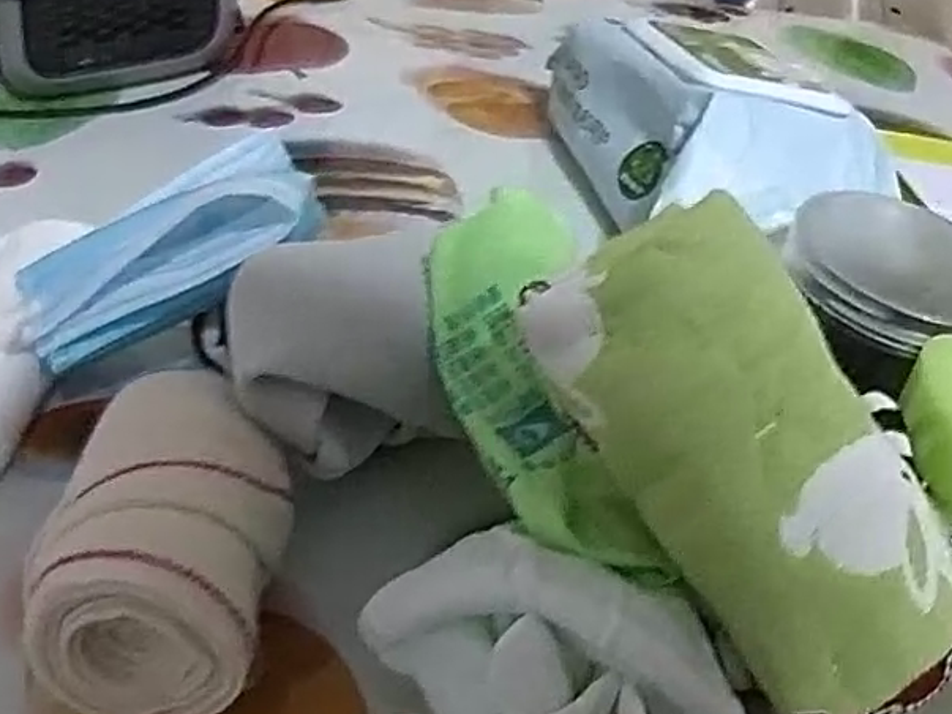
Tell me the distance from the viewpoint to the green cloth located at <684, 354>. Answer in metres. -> About 0.18 metres.
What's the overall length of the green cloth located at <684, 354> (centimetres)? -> About 10 centimetres.
